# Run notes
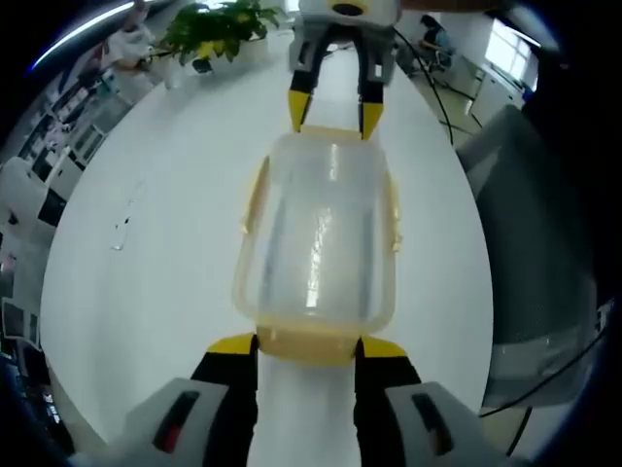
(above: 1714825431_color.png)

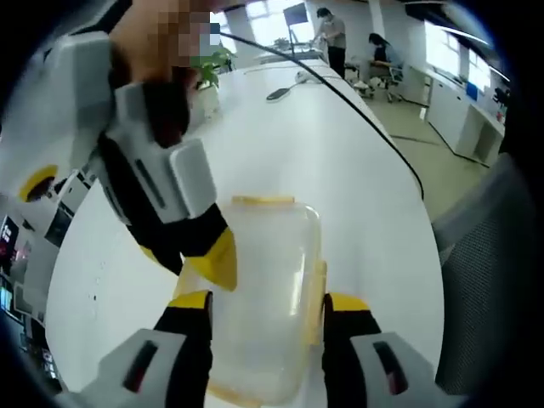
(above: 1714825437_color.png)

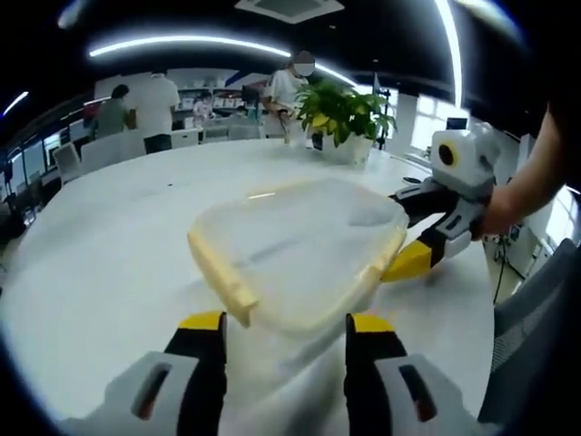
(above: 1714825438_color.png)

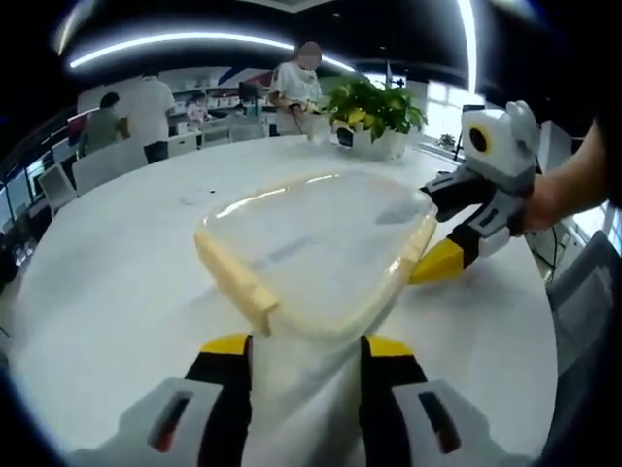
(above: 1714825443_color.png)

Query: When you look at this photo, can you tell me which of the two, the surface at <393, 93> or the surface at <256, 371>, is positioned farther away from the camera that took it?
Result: surface at <393, 93>
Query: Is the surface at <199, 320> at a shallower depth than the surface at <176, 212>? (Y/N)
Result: Y
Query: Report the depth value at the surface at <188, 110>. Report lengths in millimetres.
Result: 2925
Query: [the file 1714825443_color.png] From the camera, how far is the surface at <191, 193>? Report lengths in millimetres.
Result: 330
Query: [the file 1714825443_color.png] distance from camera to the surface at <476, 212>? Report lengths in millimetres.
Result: 130
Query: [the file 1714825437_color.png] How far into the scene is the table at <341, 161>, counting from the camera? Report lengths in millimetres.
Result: 281
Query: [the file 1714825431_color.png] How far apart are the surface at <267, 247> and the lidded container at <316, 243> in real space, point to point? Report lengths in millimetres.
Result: 48
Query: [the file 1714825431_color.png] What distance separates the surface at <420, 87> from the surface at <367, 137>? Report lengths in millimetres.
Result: 3458
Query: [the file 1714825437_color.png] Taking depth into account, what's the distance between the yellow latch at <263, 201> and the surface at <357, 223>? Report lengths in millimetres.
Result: 125
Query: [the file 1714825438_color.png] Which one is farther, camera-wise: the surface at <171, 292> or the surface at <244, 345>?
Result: surface at <171, 292>
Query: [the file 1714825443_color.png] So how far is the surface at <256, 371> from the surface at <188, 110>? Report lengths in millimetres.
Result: 4526
